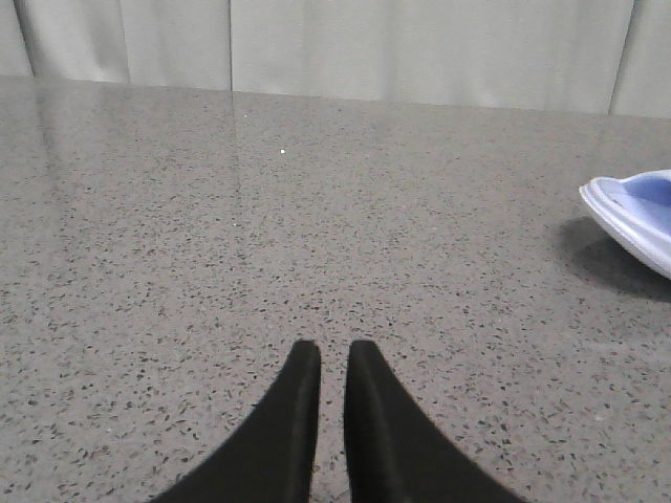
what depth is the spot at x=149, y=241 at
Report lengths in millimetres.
297 mm, roughly.
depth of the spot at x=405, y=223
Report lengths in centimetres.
Estimated at 33.3 cm.
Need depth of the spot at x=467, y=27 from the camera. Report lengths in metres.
The depth is 0.565 m.
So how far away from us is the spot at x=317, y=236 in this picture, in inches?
12.3 in from the camera.
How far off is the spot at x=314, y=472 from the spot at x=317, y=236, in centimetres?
Close to 15.9 cm.
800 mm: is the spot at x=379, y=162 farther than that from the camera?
No.
